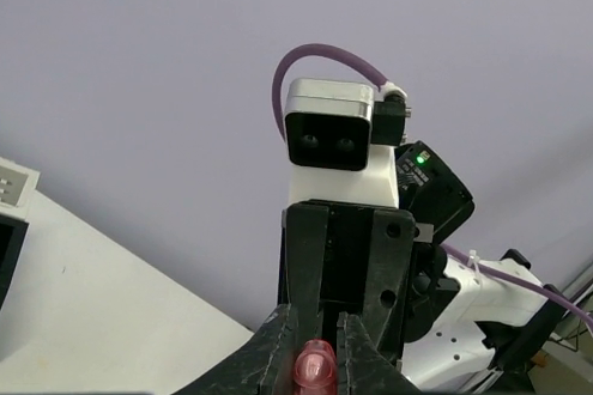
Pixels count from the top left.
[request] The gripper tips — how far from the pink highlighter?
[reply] Approx. 1 in
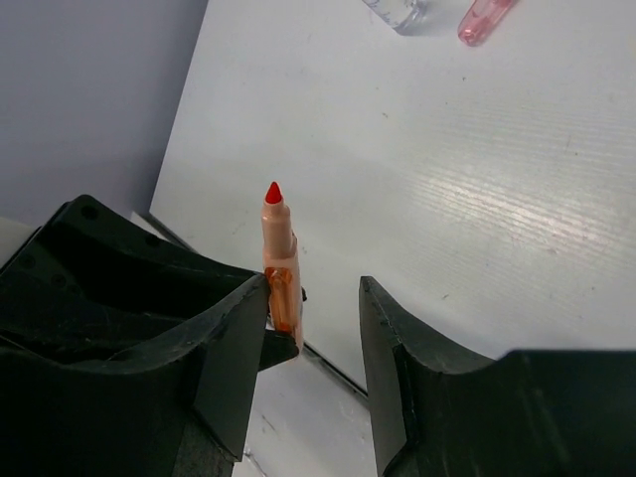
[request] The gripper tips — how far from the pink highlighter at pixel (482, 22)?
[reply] Approx. 11 in
